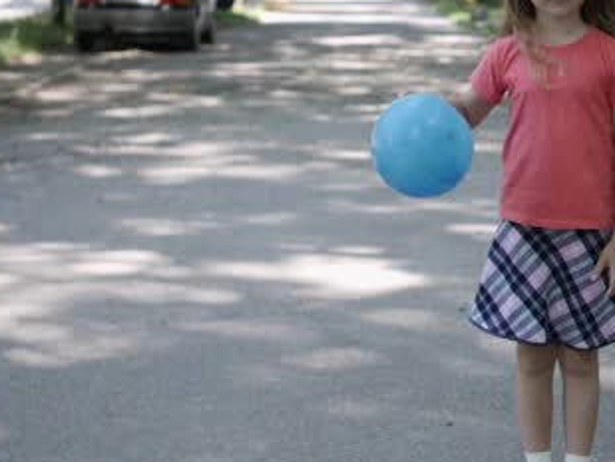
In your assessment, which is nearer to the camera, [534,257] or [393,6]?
[534,257]

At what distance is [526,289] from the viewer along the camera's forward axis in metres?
4.17

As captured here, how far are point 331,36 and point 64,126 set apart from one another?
18241 millimetres

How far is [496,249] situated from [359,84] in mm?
15865

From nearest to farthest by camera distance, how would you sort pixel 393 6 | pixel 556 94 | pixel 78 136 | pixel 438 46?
pixel 556 94, pixel 78 136, pixel 438 46, pixel 393 6

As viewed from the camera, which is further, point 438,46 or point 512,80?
point 438,46

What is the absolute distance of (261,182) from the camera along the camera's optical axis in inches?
442

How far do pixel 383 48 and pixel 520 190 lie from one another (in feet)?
79.7

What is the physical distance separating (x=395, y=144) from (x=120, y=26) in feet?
74.0

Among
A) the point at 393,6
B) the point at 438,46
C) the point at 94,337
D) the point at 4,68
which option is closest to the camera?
the point at 94,337

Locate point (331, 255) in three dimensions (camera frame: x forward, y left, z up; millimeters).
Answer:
(8358, -119, -124)

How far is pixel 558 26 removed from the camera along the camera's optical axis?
416 centimetres

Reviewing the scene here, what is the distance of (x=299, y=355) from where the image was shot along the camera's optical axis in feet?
20.3

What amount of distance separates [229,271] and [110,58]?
1768 centimetres

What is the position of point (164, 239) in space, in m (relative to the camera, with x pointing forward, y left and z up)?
(8.86, 0.75, -0.05)

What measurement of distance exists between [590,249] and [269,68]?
1896 cm

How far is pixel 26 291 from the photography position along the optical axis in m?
7.49

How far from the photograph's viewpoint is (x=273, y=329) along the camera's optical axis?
6.67 metres

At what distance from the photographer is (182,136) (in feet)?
46.4

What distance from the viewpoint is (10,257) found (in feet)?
27.4

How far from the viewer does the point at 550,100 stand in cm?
409

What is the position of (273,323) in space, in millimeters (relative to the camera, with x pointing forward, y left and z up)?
(6784, 135, -372)

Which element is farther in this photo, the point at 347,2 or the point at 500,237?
the point at 347,2
